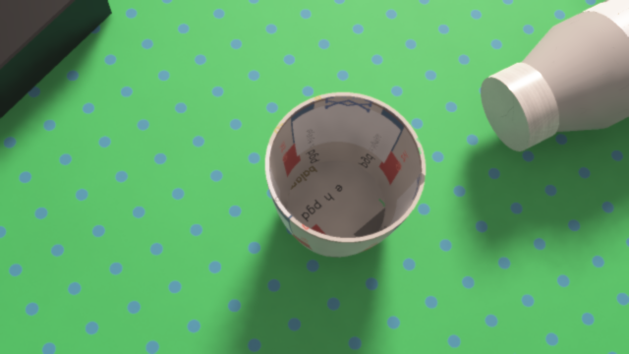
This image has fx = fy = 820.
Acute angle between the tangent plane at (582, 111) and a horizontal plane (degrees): 62
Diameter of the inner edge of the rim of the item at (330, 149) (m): 0.050
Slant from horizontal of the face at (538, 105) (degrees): 25
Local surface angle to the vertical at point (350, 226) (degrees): 90
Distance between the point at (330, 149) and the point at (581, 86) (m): 0.093
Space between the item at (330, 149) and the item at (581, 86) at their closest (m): 0.042
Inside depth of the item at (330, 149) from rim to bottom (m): 0.042
